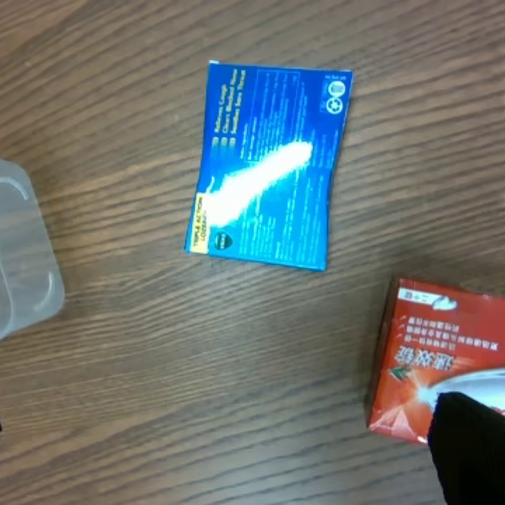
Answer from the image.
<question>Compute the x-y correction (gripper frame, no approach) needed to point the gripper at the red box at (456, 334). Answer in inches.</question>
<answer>right by 5.1, down by 2.6</answer>
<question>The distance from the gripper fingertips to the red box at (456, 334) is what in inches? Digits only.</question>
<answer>7.6</answer>
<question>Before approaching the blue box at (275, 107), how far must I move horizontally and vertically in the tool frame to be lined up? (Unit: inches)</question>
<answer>right by 1.4, up by 1.5</answer>
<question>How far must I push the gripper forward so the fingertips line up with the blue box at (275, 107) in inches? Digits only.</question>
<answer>7.6</answer>
